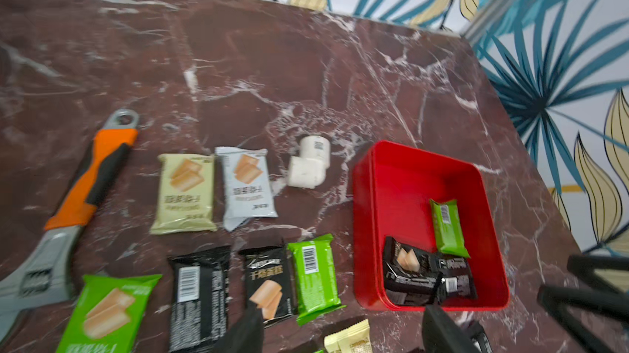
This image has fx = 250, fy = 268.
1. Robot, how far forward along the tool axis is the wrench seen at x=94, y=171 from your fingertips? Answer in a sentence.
The axial distance from the jaws to the wrench seen at x=94, y=171 is 5.5 inches.
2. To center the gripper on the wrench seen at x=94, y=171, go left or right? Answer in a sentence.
Aligning the TCP with the wrench seen at x=94, y=171 requires a shift to the left.
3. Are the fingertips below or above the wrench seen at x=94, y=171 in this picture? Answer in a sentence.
In the picture, the fingertips are below the wrench seen at x=94, y=171.
